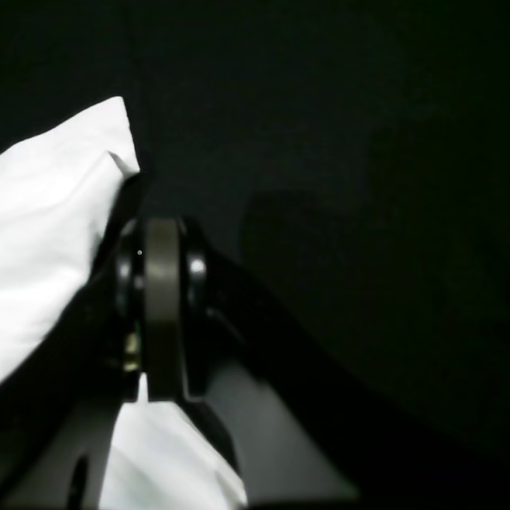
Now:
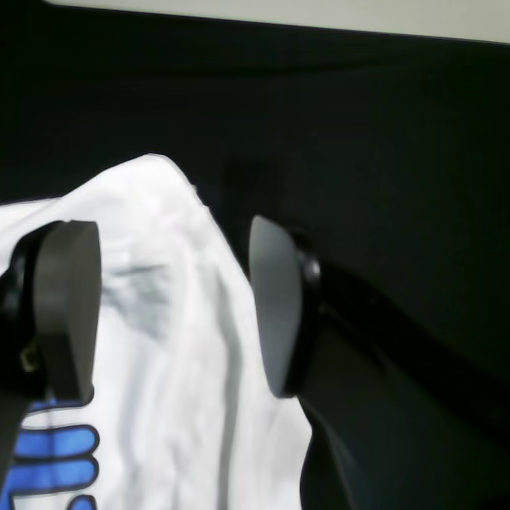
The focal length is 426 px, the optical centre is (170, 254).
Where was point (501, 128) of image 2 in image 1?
out of view
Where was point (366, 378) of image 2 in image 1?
on the gripper
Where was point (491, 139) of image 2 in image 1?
out of view
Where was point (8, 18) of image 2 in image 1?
out of view
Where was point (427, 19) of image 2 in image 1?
out of view
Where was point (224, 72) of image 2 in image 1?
out of view
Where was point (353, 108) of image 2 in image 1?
out of view
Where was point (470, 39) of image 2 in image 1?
out of view
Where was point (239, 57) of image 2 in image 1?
out of view
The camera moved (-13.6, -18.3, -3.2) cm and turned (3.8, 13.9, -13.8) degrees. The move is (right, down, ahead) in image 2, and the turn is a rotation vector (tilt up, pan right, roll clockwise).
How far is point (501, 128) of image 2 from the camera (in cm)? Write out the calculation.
Match in image 1: out of view, so can't triangulate
Depth ~ 32.6 cm
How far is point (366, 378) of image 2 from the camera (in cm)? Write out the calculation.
Match in image 1: it moves with the camera, so can't triangulate
Depth ~ 6.7 cm
